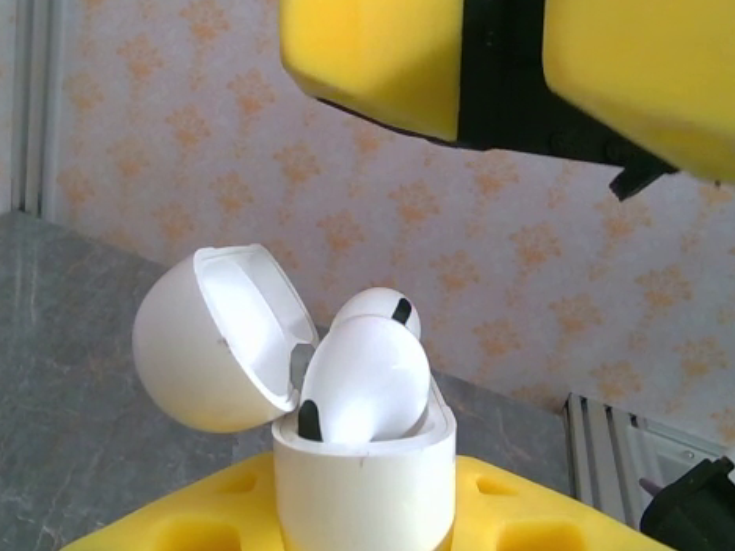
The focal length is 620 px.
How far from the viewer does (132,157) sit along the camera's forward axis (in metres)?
0.755

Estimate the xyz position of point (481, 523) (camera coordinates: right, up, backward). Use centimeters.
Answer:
(1.3, -2.8, -6.9)

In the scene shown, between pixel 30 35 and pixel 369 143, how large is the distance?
1.358ft

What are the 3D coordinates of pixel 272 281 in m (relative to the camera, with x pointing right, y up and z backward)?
(-0.013, -0.001, -0.085)

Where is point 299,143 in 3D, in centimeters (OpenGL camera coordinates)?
(-7.7, 15.0, -69.8)

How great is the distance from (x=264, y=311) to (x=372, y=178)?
0.626m

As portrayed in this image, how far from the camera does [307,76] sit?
12.3 cm

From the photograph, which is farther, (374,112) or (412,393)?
(374,112)

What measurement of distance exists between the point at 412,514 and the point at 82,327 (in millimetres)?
599

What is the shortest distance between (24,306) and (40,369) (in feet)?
0.336

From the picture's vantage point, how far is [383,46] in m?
0.135

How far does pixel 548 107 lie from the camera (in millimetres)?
165

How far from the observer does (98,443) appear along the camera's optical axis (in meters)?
0.472

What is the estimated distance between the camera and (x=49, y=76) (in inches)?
28.58

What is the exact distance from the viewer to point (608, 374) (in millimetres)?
710

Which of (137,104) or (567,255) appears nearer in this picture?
(567,255)

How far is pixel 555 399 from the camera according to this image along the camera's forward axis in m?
0.737

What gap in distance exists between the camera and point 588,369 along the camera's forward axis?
2.341 feet

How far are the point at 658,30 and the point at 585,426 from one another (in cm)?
66.5

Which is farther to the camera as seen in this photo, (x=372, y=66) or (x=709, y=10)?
(x=372, y=66)

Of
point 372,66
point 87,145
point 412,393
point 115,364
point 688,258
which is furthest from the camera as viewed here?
point 87,145

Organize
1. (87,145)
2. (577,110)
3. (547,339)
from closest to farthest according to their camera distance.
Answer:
(577,110), (547,339), (87,145)
